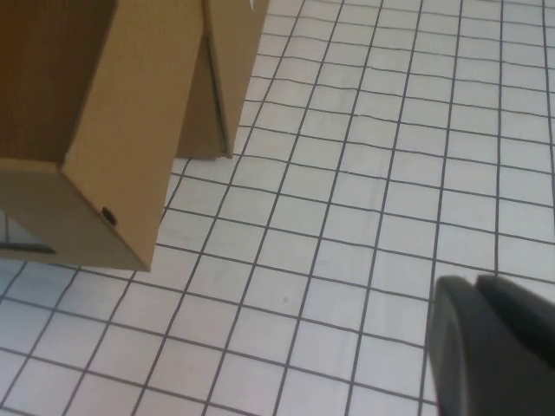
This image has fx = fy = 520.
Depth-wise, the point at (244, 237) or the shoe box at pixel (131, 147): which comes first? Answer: shoe box at pixel (131, 147)
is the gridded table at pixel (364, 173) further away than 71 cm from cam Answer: No
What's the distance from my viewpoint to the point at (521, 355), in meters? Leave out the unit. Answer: 0.054
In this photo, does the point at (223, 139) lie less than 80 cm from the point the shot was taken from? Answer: Yes
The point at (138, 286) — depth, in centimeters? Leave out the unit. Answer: 43.2
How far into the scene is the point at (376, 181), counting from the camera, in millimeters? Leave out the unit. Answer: 487
